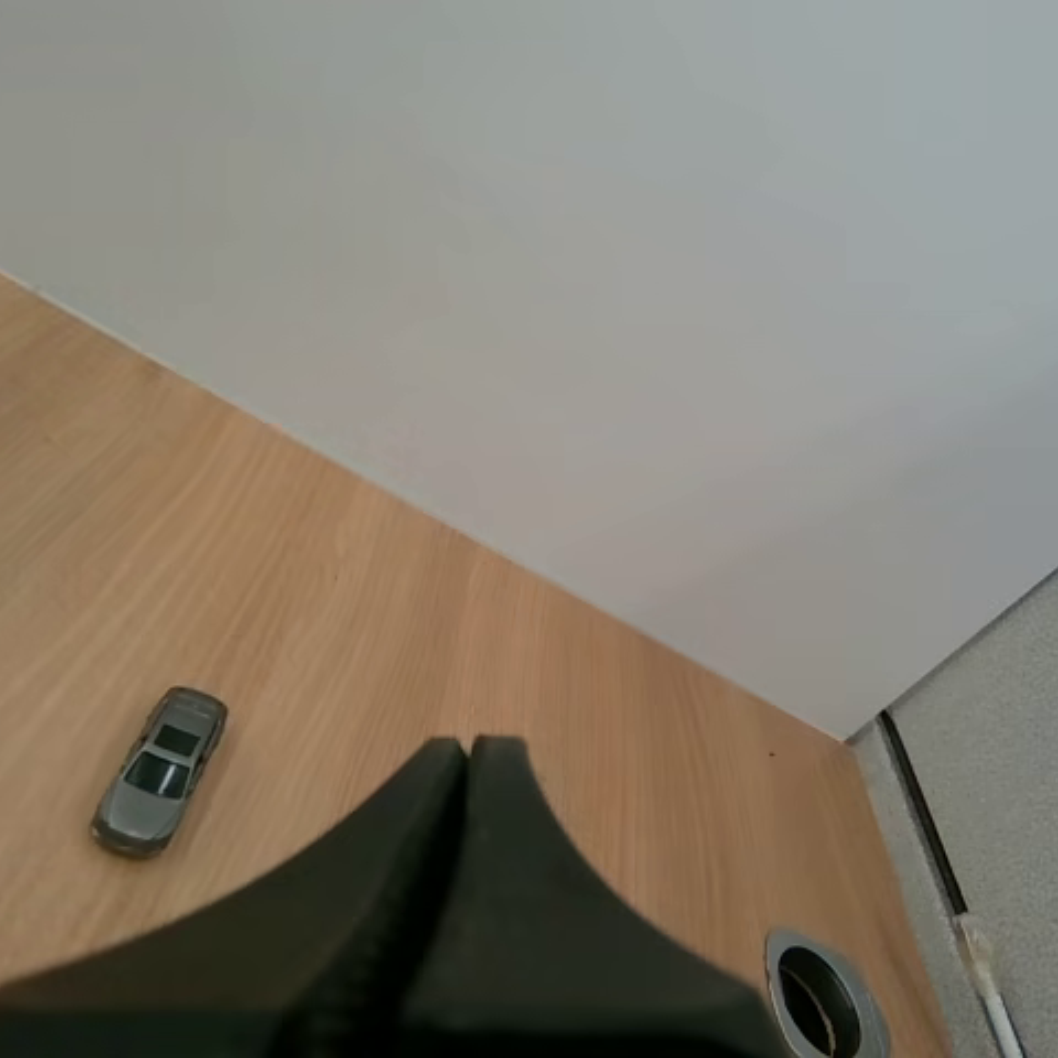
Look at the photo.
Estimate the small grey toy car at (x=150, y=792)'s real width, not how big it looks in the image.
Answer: 0.025 m
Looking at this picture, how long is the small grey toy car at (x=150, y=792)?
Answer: 0.063 m
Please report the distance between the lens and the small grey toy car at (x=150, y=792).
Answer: 0.293 m
